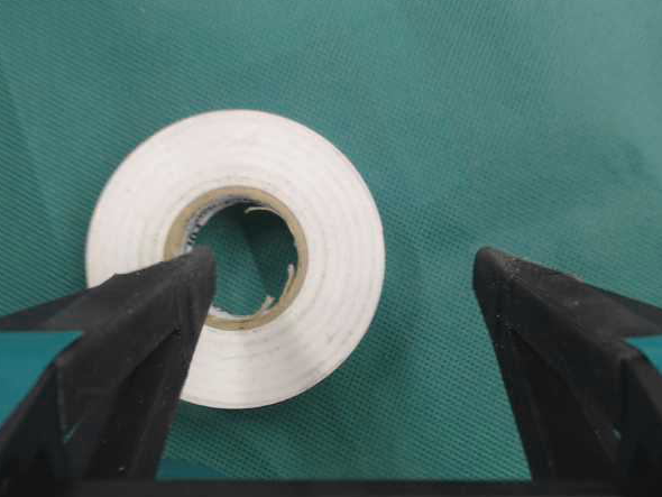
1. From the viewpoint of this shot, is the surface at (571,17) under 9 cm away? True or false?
false
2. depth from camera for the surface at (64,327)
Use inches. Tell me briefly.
From where the picture was taken, the surface at (64,327) is about 4.2 in away.
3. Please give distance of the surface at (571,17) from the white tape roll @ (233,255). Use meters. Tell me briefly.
The surface at (571,17) and the white tape roll @ (233,255) sit about 0.115 m from each other.
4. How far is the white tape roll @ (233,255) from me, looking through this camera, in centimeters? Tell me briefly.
The estimated depth of the white tape roll @ (233,255) from the camera is 19.8 cm.
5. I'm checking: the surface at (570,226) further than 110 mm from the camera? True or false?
true
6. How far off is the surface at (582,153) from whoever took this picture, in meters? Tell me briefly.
The range from the camera to the surface at (582,153) is 0.198 m.
